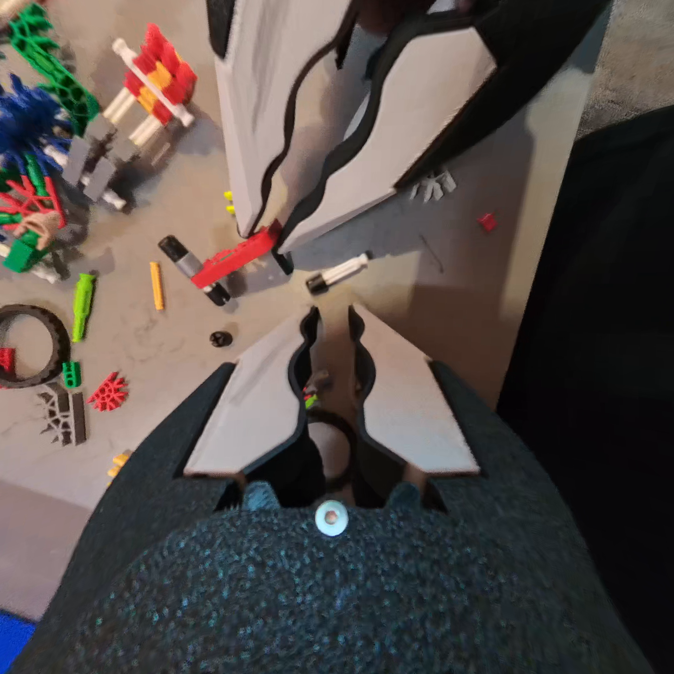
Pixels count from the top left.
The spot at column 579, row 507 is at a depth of 11.7 cm.
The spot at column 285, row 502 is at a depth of 15.6 cm.
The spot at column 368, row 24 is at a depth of 10.5 cm.
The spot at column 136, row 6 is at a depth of 15.0 cm.
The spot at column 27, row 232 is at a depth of 12.3 cm.
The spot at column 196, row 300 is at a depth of 15.6 cm.
